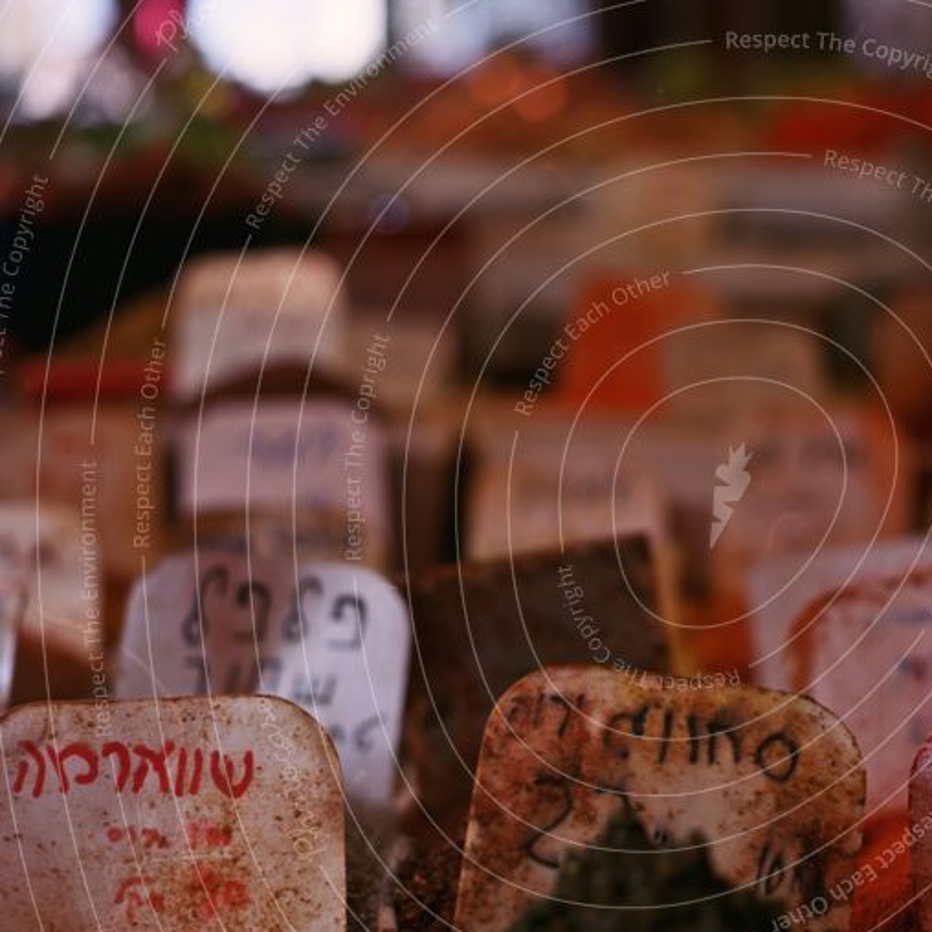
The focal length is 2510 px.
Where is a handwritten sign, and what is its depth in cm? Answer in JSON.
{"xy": [670, 784], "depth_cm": 88.7}
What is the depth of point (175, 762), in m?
0.888
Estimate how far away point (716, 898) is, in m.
0.846
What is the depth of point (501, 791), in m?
0.891
